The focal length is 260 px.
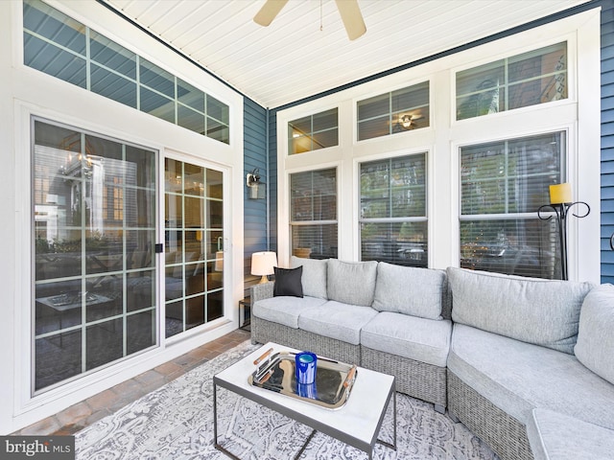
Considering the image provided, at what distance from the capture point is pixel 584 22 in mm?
2301

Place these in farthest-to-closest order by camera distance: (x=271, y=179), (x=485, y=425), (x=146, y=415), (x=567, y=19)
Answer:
1. (x=271, y=179)
2. (x=567, y=19)
3. (x=146, y=415)
4. (x=485, y=425)

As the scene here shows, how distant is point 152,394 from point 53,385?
71 cm

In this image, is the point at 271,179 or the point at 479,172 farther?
the point at 271,179

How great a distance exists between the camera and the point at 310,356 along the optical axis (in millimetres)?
1594

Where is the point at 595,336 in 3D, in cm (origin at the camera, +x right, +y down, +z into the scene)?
(170, 63, 152)

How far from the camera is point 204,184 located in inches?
128

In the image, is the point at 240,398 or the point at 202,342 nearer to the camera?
the point at 240,398

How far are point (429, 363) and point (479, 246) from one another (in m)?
1.52

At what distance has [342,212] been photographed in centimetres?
355

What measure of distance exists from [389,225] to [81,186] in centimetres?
318

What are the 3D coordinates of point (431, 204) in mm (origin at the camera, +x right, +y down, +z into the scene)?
(1429, -292, 2975)

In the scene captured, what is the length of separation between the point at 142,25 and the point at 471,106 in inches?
138

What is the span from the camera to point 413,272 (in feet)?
8.64

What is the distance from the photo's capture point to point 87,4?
2168 mm

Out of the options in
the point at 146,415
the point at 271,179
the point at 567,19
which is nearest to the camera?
the point at 146,415

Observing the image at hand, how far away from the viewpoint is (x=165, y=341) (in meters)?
2.76

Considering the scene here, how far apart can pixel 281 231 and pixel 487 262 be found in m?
2.69

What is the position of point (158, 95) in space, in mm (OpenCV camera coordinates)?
(-1571, -1428, 2740)

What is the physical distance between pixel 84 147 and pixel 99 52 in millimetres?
866

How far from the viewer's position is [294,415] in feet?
4.25

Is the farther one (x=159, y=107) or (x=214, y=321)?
(x=214, y=321)

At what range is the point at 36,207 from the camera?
192 centimetres
